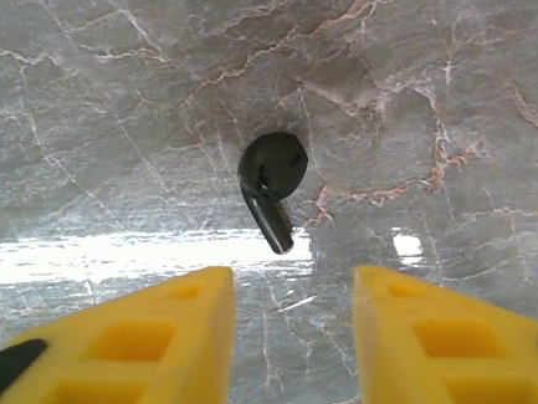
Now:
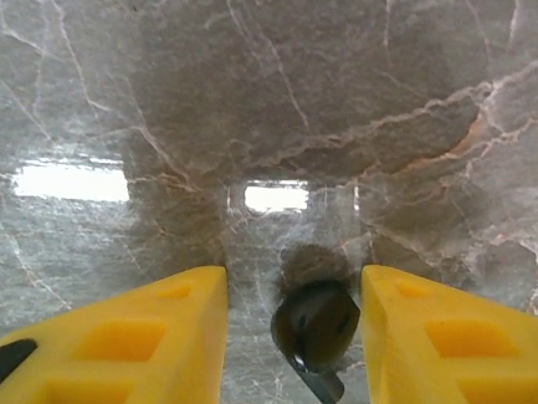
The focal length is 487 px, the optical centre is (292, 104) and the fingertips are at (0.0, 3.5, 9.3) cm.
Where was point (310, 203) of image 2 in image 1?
[251, 65]
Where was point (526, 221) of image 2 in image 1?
[415, 69]
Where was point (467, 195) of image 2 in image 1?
[367, 49]
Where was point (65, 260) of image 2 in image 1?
[70, 134]
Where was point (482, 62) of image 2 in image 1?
out of view
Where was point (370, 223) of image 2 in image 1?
[299, 79]
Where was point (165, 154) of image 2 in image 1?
[143, 31]
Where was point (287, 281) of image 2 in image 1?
[243, 139]
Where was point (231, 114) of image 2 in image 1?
out of view
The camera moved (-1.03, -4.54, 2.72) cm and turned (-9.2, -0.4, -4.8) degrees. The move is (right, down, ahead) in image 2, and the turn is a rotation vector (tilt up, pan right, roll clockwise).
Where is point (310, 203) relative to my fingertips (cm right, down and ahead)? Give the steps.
Same point in image 1: (251, 65)
Lens distortion: small
Corrected for the turn = (251, 65) rotated by (9.2, 0.4, 4.8) degrees = (260, -19)
Parallax in y = -19 - 203 = -222 px
Pixels from centre = -19 - 104 = -123 px
Depth = (focal length * move down - pixels from centre * move ahead) / parallax = (487 * (-4.54) - (-123) * 2.72) / (-222) = (-2210.98 - (-334.56)) / (-222) = -1876.42 / (-222) = 8.5 cm
Right of the camera = (x - centre x) * depth / focal length = (310 - 292) * 8.5 / 487 = 0.3 cm
Down from the camera = (y - centre y) * depth / focal length = (203 - 104) * 8.5 / 487 = 1.7 cm
Offset = (right, down, depth) - fingertips = (0.3, 1.7, 8.5) - (0.0, 3.5, 9.3) = (0.3, -1.8, -0.8) cm
Between the fingers? no
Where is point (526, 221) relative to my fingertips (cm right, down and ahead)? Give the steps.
Same point in image 1: (415, 69)
Lens distortion: small
Corrected for the turn = (415, 69) rotated by (9.2, 0.4, 4.8) degrees = (427, 0)
Parallax in y = 0 - 221 = -221 px
Pixels from centre = 0 - 104 = -104 px
Depth = (focal length * move down - pixels from centre * move ahead) / parallax = (487 * (-4.54) - (-104) * 2.72) / (-221) = (-2210.98 - (-282.88)) / (-221) = -1928.1 / (-221) = 8.7 cm
Right of the camera = (x - centre x) * depth / focal length = (526 - 292) * 8.7 / 487 = 4.2 cm
Down from the camera = (y - centre y) * depth / focal length = (221 - 104) * 8.7 / 487 = 2.1 cm
Offset = (right, down, depth) - fingertips = (4.2, 2.1, 8.7) - (0.0, 3.5, 9.3) = (4.2, -1.4, -0.6) cm
Between the fingers? maybe
